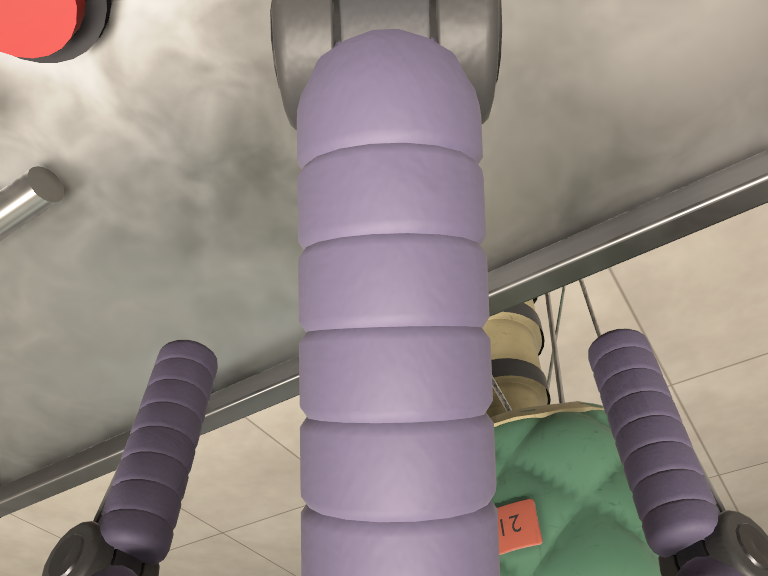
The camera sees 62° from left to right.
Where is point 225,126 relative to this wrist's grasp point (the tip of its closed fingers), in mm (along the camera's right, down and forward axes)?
(-102, -94, 273)

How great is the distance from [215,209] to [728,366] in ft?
6.04

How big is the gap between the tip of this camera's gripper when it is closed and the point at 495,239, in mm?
343

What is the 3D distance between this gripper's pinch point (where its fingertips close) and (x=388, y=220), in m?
0.09

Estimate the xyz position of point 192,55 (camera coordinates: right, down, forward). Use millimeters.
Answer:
(-111, -135, 374)

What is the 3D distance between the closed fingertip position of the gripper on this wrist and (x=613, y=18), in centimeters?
29.4

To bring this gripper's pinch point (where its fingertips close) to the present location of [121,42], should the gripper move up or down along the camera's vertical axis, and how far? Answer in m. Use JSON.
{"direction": "up", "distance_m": 0.133}

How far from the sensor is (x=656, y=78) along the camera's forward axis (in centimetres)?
38.2

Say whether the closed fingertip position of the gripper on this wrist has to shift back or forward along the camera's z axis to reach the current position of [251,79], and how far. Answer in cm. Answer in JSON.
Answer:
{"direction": "forward", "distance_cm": 25.1}

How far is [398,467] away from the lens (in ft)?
0.13

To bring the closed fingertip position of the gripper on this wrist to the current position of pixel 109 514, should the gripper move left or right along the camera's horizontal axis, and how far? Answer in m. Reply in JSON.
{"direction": "left", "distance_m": 0.053}

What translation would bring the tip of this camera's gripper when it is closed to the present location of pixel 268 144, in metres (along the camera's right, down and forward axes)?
(-0.077, -0.085, 0.281)

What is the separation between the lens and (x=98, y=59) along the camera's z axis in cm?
37.6

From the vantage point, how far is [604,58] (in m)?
0.37

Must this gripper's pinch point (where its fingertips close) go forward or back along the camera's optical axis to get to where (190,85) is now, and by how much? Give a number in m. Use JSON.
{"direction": "forward", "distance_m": 0.254}

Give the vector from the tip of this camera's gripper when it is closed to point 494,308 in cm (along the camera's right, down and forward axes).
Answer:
(7.9, 2.2, 34.6)

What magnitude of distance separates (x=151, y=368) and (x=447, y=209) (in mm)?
570

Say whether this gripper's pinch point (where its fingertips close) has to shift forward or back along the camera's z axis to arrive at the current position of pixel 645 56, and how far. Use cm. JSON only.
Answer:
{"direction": "forward", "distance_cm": 24.0}

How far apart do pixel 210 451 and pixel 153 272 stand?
1.86 meters

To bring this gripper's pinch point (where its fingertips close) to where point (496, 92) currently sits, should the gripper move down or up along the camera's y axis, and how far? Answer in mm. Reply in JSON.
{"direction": "up", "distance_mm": 111}
